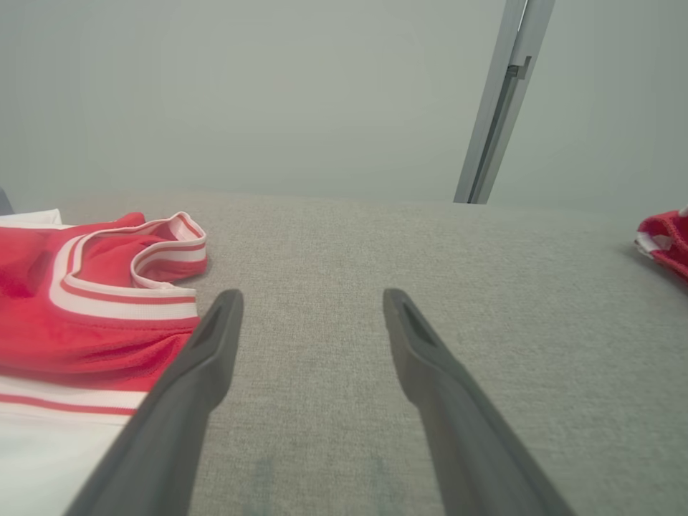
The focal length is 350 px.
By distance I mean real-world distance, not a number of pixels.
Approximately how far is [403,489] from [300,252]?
0.579ft

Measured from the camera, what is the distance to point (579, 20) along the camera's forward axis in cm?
53.7

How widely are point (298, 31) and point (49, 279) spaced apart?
0.483 metres

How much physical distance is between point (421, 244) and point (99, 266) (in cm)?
23.2

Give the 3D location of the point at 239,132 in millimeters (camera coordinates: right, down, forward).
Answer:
(-173, -207, 569)

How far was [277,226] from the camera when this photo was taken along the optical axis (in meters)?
0.320

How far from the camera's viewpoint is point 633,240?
0.338 meters

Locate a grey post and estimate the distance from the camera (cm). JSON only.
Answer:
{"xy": [505, 107], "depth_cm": 60.5}

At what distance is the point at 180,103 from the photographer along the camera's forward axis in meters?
0.531

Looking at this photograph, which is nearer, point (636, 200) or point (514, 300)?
point (514, 300)

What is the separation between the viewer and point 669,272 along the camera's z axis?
0.952 feet

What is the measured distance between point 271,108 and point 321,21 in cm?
14.4

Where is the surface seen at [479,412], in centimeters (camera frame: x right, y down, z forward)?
(2.5, 2.9, 6.8)

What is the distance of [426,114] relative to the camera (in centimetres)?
59.3

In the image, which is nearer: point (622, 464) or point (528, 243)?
point (622, 464)

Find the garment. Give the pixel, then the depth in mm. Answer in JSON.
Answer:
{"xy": [3, 316], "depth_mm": 150}

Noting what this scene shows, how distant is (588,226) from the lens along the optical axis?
0.358 m

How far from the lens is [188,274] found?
9.29 inches
